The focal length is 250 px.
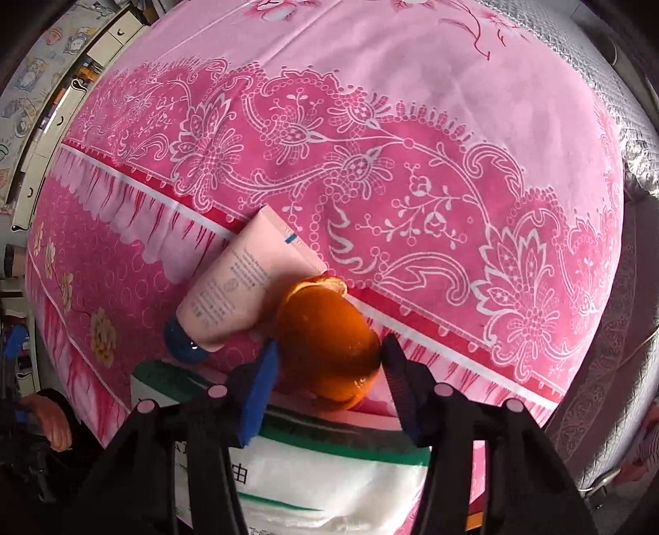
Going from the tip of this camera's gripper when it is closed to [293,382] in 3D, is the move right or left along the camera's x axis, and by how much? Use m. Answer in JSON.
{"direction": "left", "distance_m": 0.019}

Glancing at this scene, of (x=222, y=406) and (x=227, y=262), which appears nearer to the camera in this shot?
(x=222, y=406)

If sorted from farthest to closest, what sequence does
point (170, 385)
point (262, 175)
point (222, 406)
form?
point (262, 175) → point (170, 385) → point (222, 406)

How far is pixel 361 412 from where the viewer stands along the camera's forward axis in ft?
0.38

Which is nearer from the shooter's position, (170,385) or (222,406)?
(222,406)

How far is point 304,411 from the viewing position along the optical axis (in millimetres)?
106

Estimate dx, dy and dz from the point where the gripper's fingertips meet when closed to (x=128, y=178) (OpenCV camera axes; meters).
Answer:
(-0.150, -0.112, 0.002)

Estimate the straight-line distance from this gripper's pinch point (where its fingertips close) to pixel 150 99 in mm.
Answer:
243

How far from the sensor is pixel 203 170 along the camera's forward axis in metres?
0.12

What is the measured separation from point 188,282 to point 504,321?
16.6 centimetres

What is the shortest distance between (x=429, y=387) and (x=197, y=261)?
0.12 metres

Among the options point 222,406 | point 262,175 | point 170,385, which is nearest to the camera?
point 222,406

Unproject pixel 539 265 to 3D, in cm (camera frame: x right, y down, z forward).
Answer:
(11.0, -0.8, 9.9)

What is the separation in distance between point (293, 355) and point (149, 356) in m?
0.10

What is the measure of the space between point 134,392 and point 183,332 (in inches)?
1.74

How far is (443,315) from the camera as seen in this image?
10.8 centimetres

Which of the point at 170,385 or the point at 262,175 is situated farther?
the point at 262,175

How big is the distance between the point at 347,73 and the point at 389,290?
13.0cm

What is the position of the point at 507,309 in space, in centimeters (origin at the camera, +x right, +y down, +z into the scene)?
(8.8, 1.5, 10.2)

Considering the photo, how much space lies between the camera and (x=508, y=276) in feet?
0.34

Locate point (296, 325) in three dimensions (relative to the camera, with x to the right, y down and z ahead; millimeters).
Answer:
(-14, 19, 104)

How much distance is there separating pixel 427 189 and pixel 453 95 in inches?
2.79

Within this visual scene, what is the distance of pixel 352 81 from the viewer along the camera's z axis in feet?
0.38

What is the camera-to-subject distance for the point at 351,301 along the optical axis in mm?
116

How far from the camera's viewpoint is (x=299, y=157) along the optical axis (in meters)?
0.12

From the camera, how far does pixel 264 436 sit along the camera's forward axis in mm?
85

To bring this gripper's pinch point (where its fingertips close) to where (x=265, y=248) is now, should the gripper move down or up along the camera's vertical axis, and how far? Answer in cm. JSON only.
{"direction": "up", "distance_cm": 5.1}
